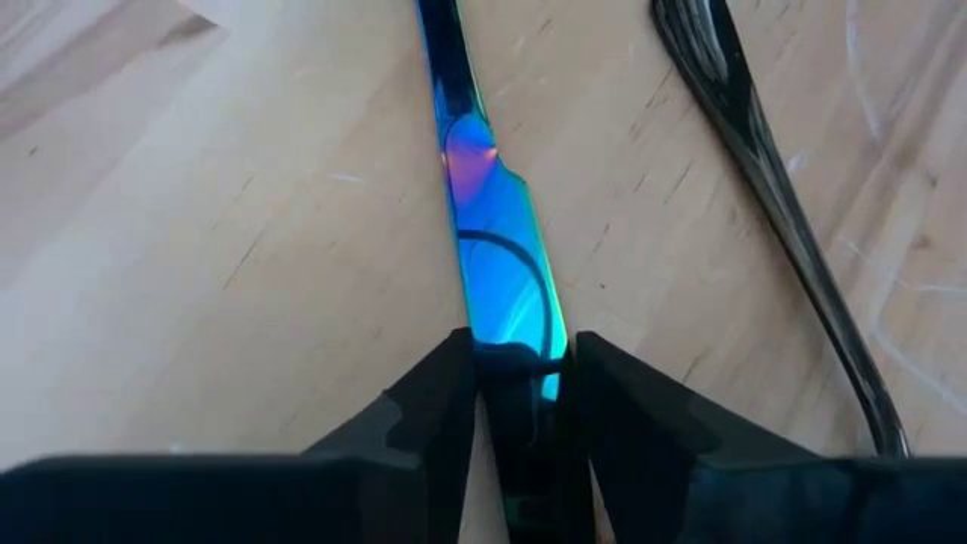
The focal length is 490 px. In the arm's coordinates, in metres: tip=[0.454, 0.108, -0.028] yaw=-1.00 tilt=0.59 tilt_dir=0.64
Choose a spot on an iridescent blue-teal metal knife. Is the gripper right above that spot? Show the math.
Iridescent blue-teal metal knife: at (491, 257)
Spot straight below the gripper: (528, 353)
Gap right in the picture ≈ -0.008 m
Gap up in the picture ≈ 0.017 m
Picture right, in the arm's axes = (cos(yaw), sin(yaw)) = (cos(-1.00), sin(-1.00)) = (0.540, -0.841)
Picture up, in the arm's axes = (-sin(yaw), cos(yaw)) = (0.841, 0.540)
Move = gap right × picture right + gap up × picture up = -0.008 × (0.540, -0.841) + 0.017 × (0.841, 0.540) = (0.010, 0.016) m
Target = tip + move = (0.454, 0.108) + (0.010, 0.016) = (0.464, 0.124) m
Distance to move = √(0.010² + 0.016²) = 0.019 m
Lined up (within 0.02 m)? 0.019 < 0.02, so yes
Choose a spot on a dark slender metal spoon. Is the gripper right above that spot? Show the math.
Dark slender metal spoon: at (771, 168)
Spot straight below the gripper: (528, 353)
Gap right in the picture ≈ 0.047 m
Gap up in the picture ≈ 0.035 m
Picture right, in the arm's axes = (cos(yaw), sin(yaw)) = (cos(-1.00), sin(-1.00)) = (0.540, -0.841)
Picture up, in the arm's axes = (-sin(yaw), cos(yaw)) = (0.841, 0.540)
Move = gap right × picture right + gap up × picture up = 0.047 × (0.540, -0.841) + 0.035 × (0.841, 0.540) = (0.055, -0.021) m
Target = tip + move = (0.454, 0.108) + (0.055, -0.021) = (0.509, 0.087) m
Distance to move = √(0.055² + (-0.021)²) = 0.059 m
Lined up (within 0.02 m)? 0.059 ≥ 0.02, so no
